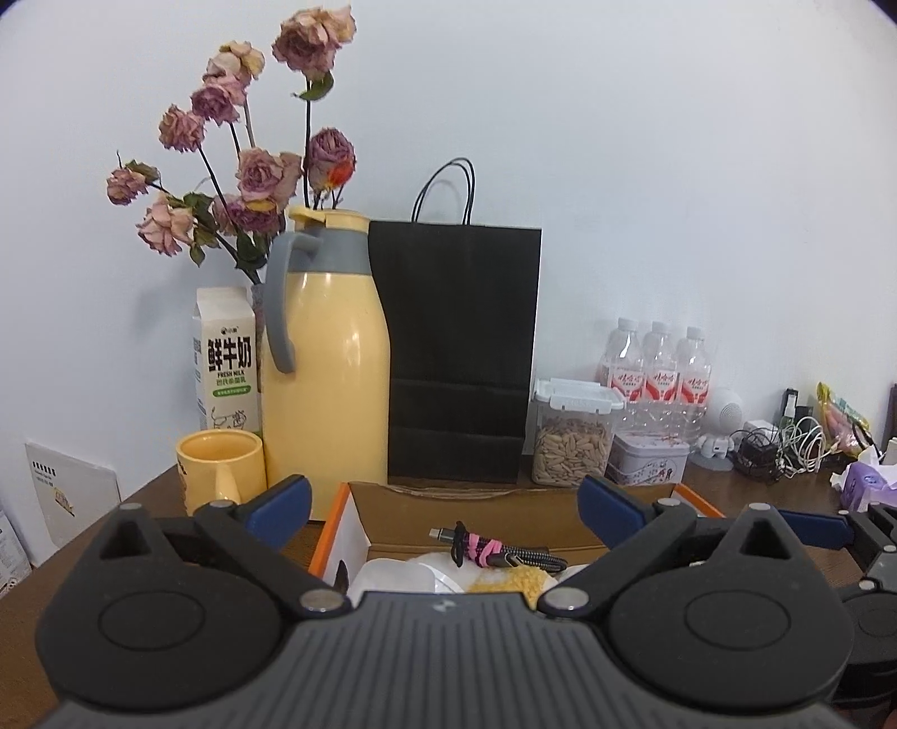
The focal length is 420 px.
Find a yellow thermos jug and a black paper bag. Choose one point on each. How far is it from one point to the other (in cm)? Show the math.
Yellow thermos jug: at (325, 350), depth ~ 37.4 cm
Black paper bag: at (456, 289), depth ~ 50.8 cm
Difference across the image ~ 14.8 cm
Depth difference = 50.8 - 37.4 = 13.4 cm
Distance = sqrt(difference across the image**2 + depth difference**2) = sqrt(14.8**2 + 13.4**2) = 20.0 cm
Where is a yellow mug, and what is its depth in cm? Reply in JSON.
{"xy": [219, 464], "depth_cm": 34.0}
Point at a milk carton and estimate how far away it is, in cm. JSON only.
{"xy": [222, 314], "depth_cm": 45.3}
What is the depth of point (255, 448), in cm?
38.4
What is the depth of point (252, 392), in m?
0.492
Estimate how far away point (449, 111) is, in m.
0.559
